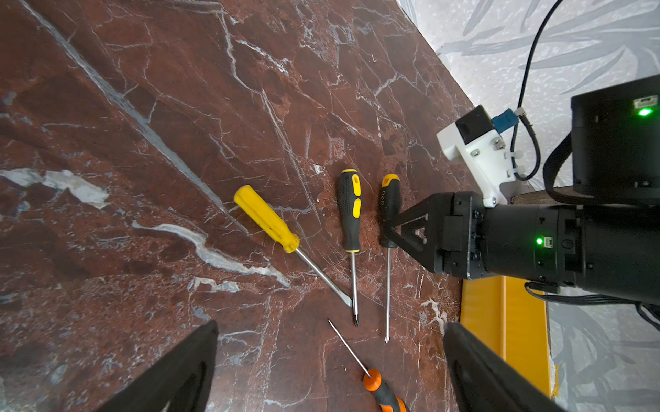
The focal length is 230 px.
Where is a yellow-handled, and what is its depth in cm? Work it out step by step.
Pixel: (251, 202)
Edges: (238, 189), (295, 249)
Span in pixels = sqrt((295 - 238)**2 + (249 - 189)**2) = 83 px
Actual span ~ 6.8 cm
Depth = focal length * actual span / span in pixels = 230 * 6.8 / 83 = 18.8 cm
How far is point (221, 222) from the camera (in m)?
0.19
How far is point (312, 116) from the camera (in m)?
0.26
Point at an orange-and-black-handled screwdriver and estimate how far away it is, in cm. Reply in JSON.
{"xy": [379, 387], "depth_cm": 23.3}
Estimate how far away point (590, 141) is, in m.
0.14
